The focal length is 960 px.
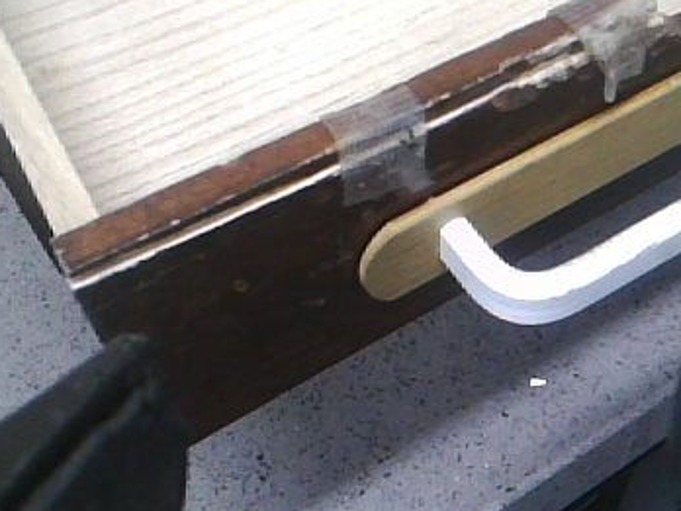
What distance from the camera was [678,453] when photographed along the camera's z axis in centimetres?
11.2

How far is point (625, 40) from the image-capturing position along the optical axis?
0.657 feet

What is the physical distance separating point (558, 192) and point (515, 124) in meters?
0.030

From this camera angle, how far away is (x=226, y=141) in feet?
0.949

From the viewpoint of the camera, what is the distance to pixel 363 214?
0.203 m

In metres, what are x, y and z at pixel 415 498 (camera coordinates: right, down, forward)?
(0.026, 0.083, 0.336)

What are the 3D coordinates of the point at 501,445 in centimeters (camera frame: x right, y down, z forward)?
(5.7, 6.7, 34.2)

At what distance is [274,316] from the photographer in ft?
0.707

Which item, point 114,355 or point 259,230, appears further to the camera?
point 259,230

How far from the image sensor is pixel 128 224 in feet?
0.591

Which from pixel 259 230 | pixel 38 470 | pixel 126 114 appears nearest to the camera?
pixel 38 470

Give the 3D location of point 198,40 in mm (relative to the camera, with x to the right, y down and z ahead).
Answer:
(-46, -70, 314)

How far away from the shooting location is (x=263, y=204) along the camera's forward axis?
0.609ft

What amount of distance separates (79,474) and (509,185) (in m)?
0.142

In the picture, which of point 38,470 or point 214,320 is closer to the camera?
point 38,470

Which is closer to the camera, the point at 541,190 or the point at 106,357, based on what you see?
the point at 106,357

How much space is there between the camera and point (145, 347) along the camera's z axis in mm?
109

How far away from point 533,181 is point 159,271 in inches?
3.44

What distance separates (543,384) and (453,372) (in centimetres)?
3.4

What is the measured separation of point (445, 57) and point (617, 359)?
13.7cm

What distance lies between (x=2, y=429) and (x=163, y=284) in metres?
0.097

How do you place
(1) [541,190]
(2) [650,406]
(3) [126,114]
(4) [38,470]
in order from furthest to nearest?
(2) [650,406] → (3) [126,114] → (1) [541,190] → (4) [38,470]

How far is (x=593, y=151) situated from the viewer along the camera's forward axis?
222 millimetres
